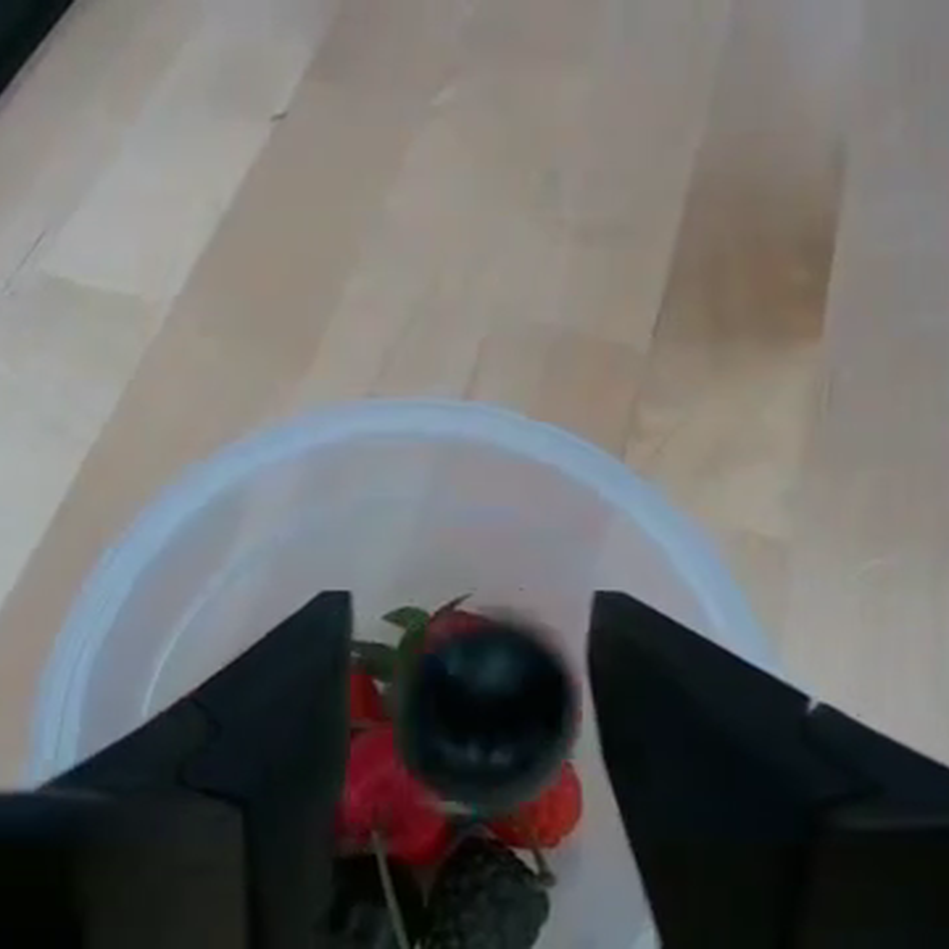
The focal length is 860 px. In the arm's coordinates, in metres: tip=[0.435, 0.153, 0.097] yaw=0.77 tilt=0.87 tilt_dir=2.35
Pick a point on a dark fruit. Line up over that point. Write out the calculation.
Dark fruit: at (488, 905)
Spot straight below the gripper: (452, 783)
Offset right in the image ~ 0.005 m
Offset up in the image ~ -0.027 m
Image right, in the arm's axes = (cos(yaw), sin(yaw)) = (cos(0.77), sin(0.77)) = (0.718, 0.696)
Image up, in the arm's axes = (-sin(yaw), cos(yaw)) = (-0.696, 0.718)
Move = offset right * image right + offset up * image up = 0.005 * (0.718, 0.696) + (-0.027) * (-0.696, 0.718) = (0.022, -0.016) m
Goal = tip + move = (0.435, 0.153) + (0.022, -0.016) = (0.457, 0.137) m
Length of the move = sqrt(0.022**2 + (-0.016)**2) = 0.027 m
Lined up already (within 0.02 m)? 0.027 >= 0.02, so no
